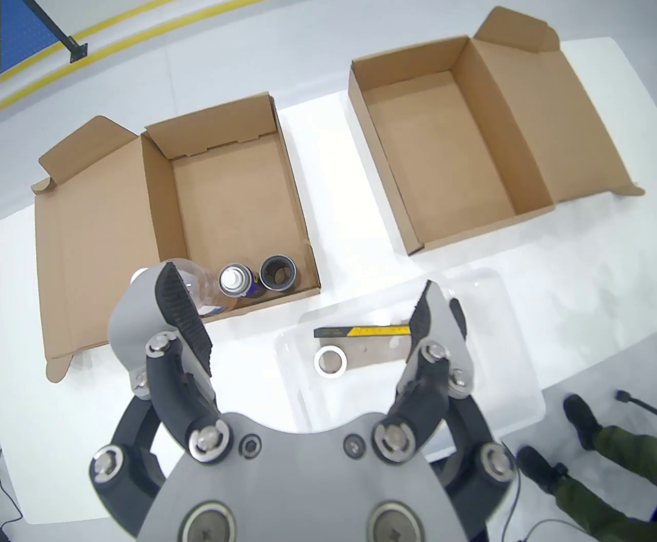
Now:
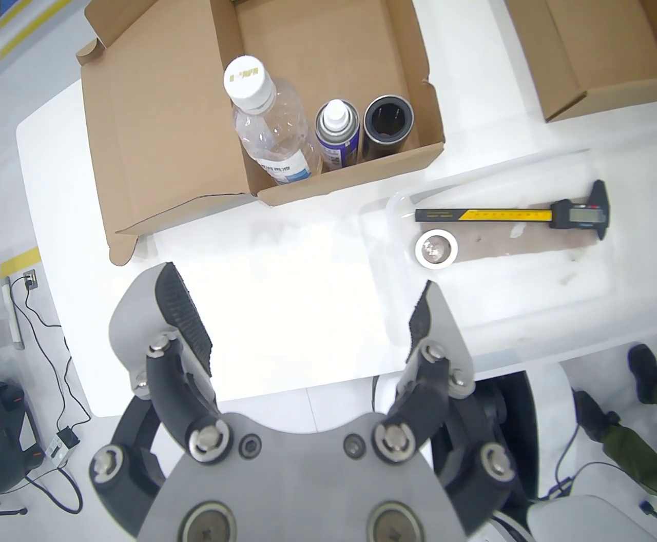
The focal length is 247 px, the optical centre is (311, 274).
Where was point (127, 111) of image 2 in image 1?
[73, 243]
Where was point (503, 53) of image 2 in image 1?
[373, 206]
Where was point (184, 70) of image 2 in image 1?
[122, 220]
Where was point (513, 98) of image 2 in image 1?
[382, 240]
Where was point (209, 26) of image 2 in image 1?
[143, 190]
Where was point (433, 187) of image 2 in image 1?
[327, 309]
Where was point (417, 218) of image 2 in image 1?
[315, 335]
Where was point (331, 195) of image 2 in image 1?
[247, 316]
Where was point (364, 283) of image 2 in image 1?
[276, 391]
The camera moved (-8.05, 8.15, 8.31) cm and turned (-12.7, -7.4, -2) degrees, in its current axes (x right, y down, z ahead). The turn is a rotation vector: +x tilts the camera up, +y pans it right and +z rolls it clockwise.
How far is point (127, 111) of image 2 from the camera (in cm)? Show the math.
In image 1: (73, 243)
Lens distortion: too large to triangulate
Estimated depth: about 33.9 cm
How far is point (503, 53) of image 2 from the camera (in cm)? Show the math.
In image 1: (373, 206)
Lens distortion: too large to triangulate
Estimated depth: about 28.0 cm
